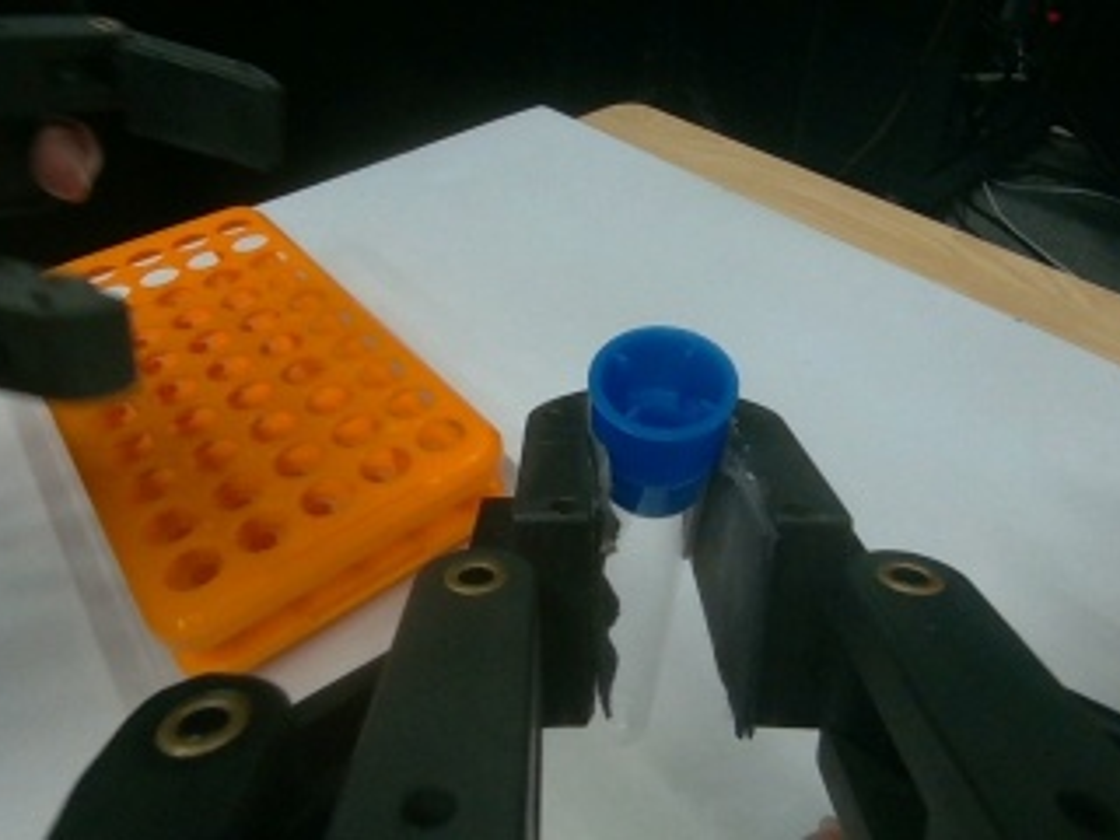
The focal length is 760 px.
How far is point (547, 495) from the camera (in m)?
0.069
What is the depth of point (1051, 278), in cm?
45.0
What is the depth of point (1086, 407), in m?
0.339
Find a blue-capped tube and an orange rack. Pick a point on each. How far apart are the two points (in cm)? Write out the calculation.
Blue-capped tube: pixel (663, 376), depth ≈ 7.7 cm
Orange rack: pixel (288, 463), depth ≈ 27.0 cm
Difference across the image ≈ 11.2 cm
Depth difference = 27.0 - 7.7 = 19.3 cm
Distance = √(difference across the image² + depth difference²) = √(11.2² + 19.3²) = 22.3 cm
